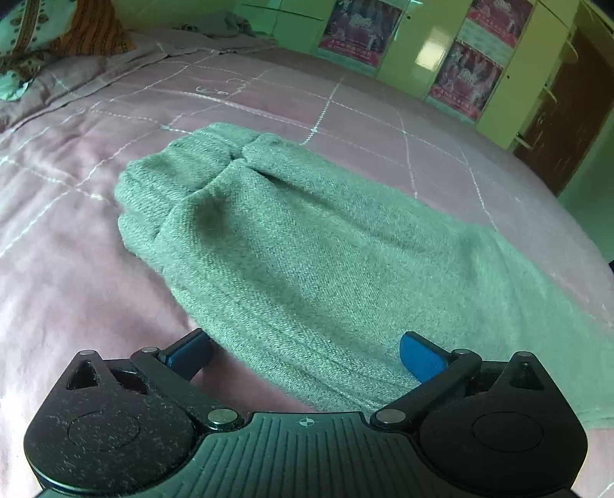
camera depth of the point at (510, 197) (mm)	484
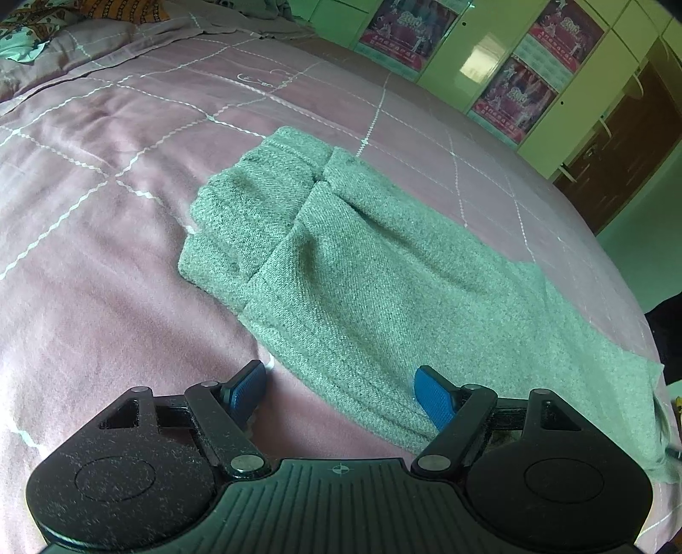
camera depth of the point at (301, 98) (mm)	385
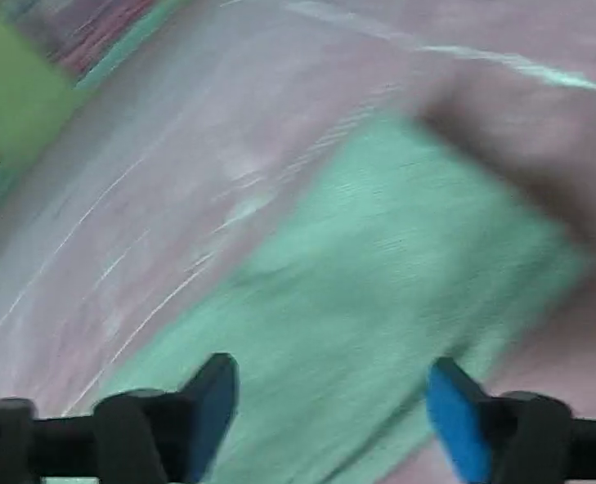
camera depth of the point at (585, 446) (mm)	82
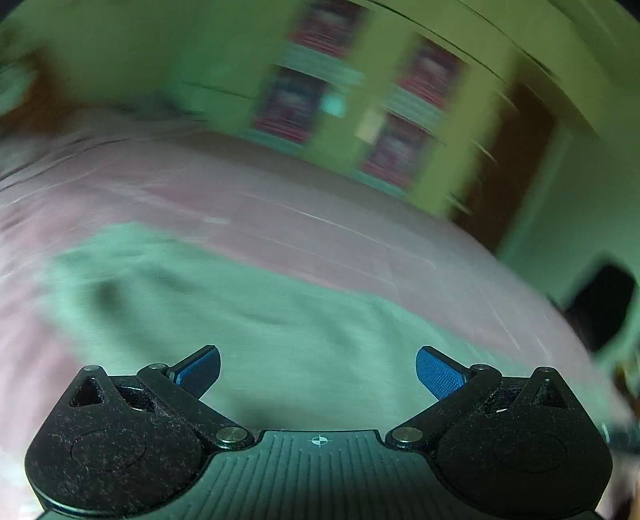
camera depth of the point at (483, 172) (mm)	2624
